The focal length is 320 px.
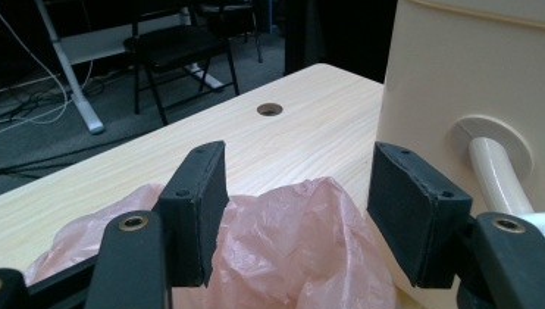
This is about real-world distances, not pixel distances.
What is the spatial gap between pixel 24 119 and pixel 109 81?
565mm

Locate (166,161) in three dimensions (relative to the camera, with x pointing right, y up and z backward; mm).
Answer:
(-164, -10, -493)

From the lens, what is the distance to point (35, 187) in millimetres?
451

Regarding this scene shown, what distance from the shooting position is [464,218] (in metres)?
0.073

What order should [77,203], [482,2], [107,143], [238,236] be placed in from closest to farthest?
1. [482,2]
2. [238,236]
3. [77,203]
4. [107,143]

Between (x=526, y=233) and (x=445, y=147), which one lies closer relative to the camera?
(x=526, y=233)

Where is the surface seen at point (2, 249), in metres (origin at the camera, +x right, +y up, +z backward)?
(-0.318, -0.112, -0.372)

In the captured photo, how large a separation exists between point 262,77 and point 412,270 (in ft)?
7.013

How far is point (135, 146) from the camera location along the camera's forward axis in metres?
0.527

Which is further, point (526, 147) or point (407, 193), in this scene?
point (526, 147)

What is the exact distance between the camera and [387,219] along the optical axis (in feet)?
0.310

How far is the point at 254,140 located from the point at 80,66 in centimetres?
188.3

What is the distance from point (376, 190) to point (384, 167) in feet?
0.038

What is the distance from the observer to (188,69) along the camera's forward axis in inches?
84.85

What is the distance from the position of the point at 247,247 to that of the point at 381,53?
145.2 centimetres

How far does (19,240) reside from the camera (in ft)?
1.250

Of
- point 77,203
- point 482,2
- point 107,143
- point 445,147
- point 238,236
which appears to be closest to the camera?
point 482,2

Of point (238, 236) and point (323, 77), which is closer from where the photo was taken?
point (238, 236)

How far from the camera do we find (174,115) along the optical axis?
1.784m

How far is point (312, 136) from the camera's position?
1.778 ft

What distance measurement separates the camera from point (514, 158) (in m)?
0.124

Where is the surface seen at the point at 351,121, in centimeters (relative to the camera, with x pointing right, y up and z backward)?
(14.3, 6.0, -57.6)

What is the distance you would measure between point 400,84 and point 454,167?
5.0 centimetres
